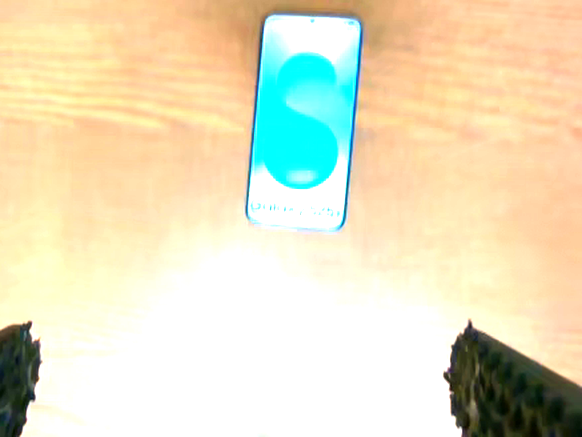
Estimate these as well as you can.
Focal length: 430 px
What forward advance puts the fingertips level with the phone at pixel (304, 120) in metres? approx. 0.245 metres
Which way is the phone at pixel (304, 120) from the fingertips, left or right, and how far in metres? 0.043 metres right
